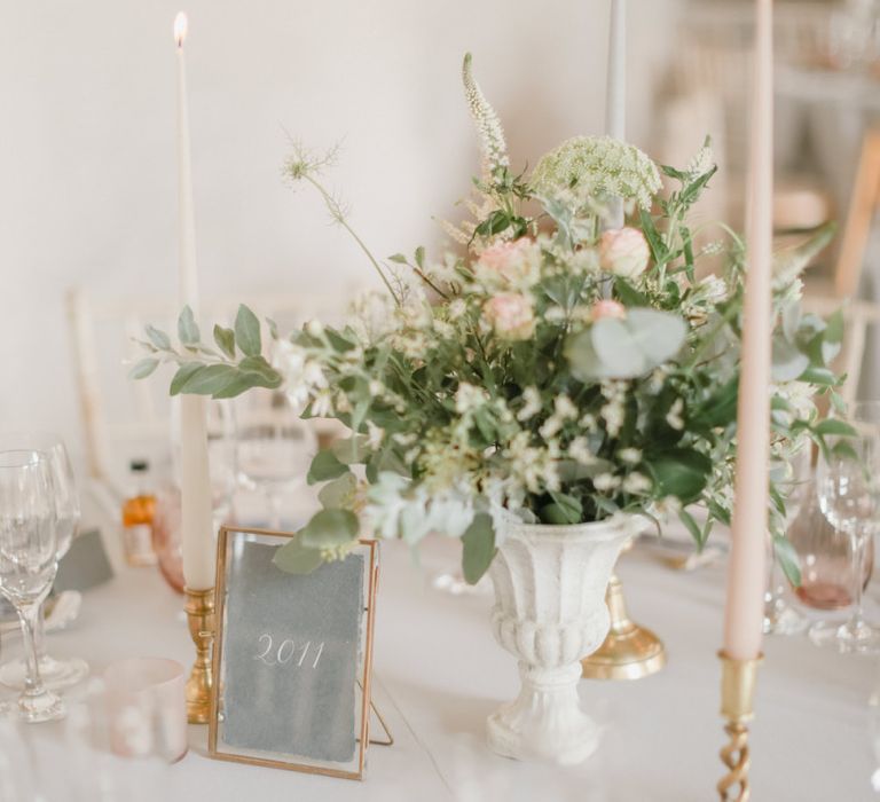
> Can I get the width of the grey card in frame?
Approximately 2.7 inches.
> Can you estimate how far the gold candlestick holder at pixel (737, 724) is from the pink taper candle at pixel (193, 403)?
Around 13.8 inches.
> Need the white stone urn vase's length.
Somewhere around 4.7 inches.
